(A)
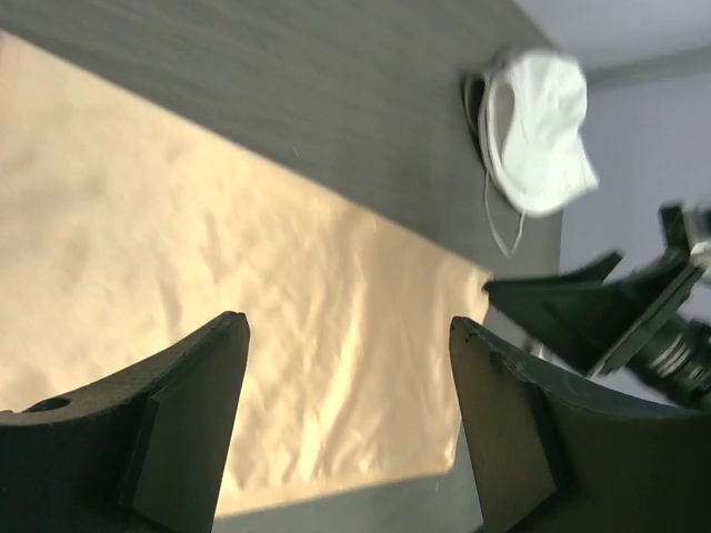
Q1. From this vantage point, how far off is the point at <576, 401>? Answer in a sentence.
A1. The distance between the camera and the point at <576, 401> comes out to 2.9 in.

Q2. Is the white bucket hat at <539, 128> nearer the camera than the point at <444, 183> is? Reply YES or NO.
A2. NO

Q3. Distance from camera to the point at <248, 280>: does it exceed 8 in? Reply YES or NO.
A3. YES

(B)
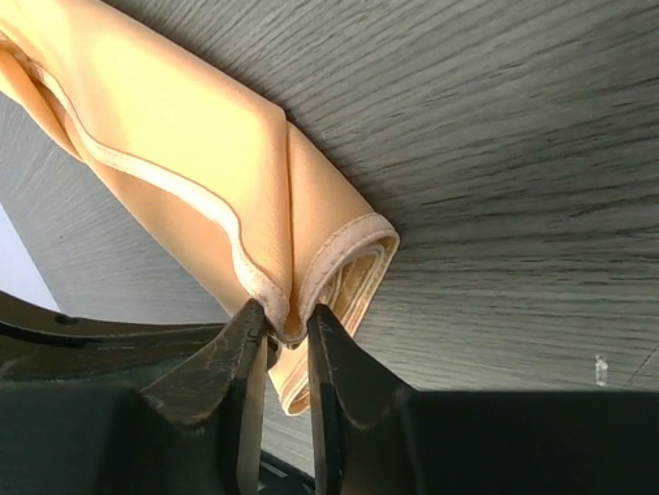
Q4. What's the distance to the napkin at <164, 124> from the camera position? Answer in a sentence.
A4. From where the picture was taken, the napkin at <164, 124> is about 6.8 in away.

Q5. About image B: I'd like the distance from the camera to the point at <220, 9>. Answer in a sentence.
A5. The camera is separated from the point at <220, 9> by 6.0 in.

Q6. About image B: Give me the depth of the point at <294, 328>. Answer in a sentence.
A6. The depth at the point at <294, 328> is 5.7 in.

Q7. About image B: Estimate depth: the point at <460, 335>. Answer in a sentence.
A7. In camera coordinates, the point at <460, 335> has a depth of 5.6 in.

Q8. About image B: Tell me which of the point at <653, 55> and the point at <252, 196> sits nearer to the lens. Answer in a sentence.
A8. When the point at <653, 55> and the point at <252, 196> are compared by distance to the camera, the closer is the point at <653, 55>.

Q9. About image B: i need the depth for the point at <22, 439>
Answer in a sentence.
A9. Relative to the camera, the point at <22, 439> sits at a depth of 1.2 in.

